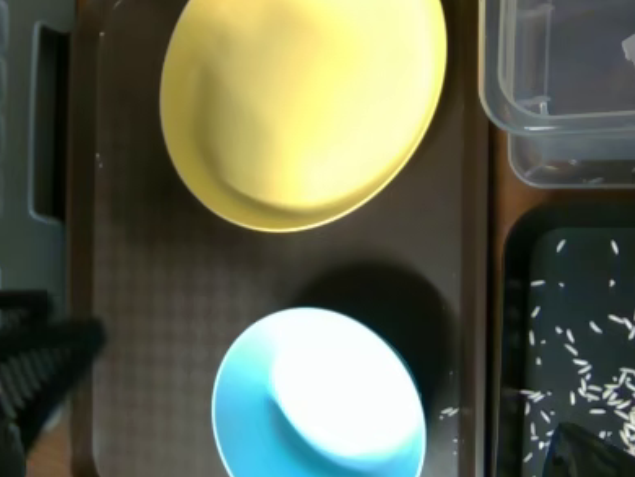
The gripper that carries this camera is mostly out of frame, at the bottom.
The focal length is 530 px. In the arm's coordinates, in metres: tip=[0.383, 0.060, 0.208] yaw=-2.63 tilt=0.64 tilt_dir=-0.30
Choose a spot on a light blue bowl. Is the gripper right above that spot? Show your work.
Light blue bowl: at (319, 424)
Going straight down, the gripper lands at: (457, 346)
Error right in the picture ≈ -0.080 m
Error up in the picture ≈ -0.053 m
Picture right, in the arm's axes = (cos(yaw), sin(yaw)) = (cos(-2.63), sin(-2.63)) = (-0.872, -0.490)
Picture up, in the arm's axes = (-sin(yaw), cos(yaw)) = (0.490, -0.872)
Move = error right × picture right + error up × picture up = -0.080 × (-0.872, -0.490) + (-0.053) × (0.490, -0.872) = (0.044, 0.085) m
Target = tip + move = (0.383, 0.060) + (0.044, 0.085) = (0.427, 0.145) m
Distance to move = √(0.044² + 0.085²) = 0.096 m
Lined up (within 0.02 m)? 0.096 ≥ 0.02, so no
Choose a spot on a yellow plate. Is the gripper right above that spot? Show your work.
Yellow plate: at (305, 67)
Going straight down, the gripper lands at: (457, 346)
Error right in the picture ≈ -0.090 m
Error up in the picture ≈ 0.166 m
Picture right, in the arm's axes = (cos(yaw), sin(yaw)) = (cos(-2.63), sin(-2.63)) = (-0.872, -0.490)
Picture up, in the arm's axes = (-sin(yaw), cos(yaw)) = (0.490, -0.872)
Move = error right × picture right + error up × picture up = -0.090 × (-0.872, -0.490) + 0.166 × (0.490, -0.872) = (0.160, -0.101) m
Target = tip + move = (0.383, 0.060) + (0.160, -0.101) = (0.543, -0.041) m
Distance to move = √(0.160² + (-0.101)²) = 0.189 m
Lined up (within 0.02 m)? 0.189 ≥ 0.02, so no
